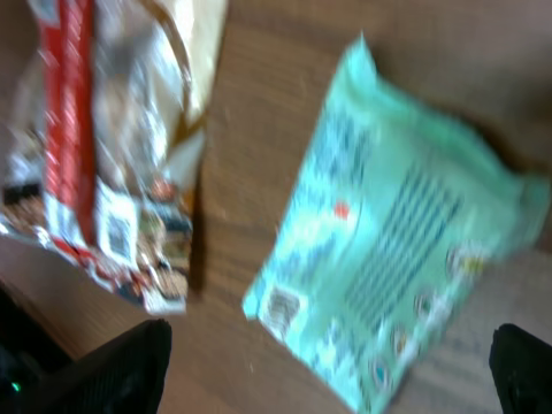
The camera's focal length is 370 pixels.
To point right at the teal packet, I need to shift 2.2 cm to the right and 2.6 cm up.
